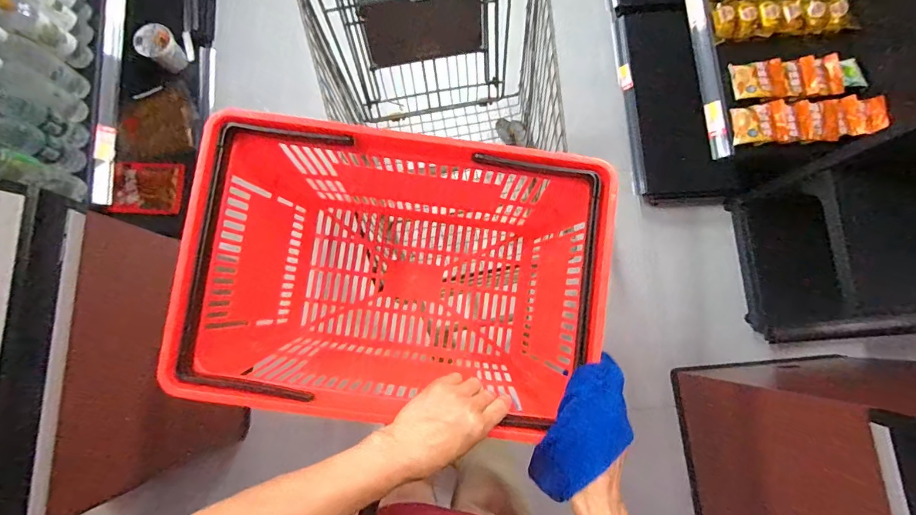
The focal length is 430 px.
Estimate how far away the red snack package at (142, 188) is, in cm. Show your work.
Edge pixels: (113, 188), (183, 188)
Physical size ≈ 22.0 cm
Apparent size = 183 − 113 = 70 px
Distance from the camera = focal length × physical size ÷ apparent size = 430 × 22.0 ÷ 70 = 135.1 cm
